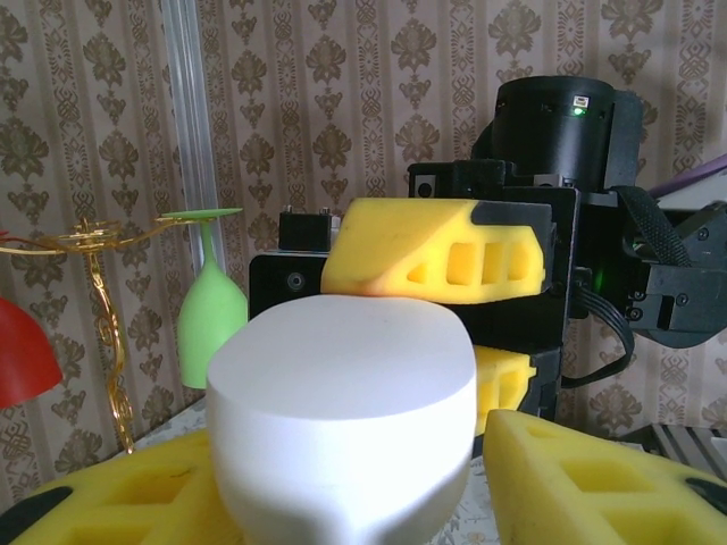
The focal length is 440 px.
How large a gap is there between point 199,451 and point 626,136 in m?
0.239

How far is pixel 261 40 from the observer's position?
2.378 feet

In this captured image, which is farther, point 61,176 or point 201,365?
point 61,176

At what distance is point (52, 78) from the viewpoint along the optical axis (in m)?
0.568

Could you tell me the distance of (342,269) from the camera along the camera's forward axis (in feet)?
0.310

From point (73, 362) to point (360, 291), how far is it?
652 millimetres

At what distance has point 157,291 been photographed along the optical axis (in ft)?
2.396

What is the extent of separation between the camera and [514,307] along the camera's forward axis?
150mm

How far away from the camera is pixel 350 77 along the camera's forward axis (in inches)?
27.13

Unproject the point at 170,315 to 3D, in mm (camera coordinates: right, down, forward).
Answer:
(-339, 72, 760)

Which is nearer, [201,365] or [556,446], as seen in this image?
[556,446]

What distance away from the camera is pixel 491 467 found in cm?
8.5

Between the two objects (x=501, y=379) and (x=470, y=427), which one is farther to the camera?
(x=501, y=379)

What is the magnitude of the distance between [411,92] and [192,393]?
642 mm

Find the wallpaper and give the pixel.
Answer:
[341,102]

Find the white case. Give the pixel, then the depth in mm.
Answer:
(341, 420), 49 mm

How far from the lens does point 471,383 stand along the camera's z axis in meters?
0.061

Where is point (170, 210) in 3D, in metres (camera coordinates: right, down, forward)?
(-0.338, -0.108, 0.757)

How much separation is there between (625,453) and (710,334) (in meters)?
0.199
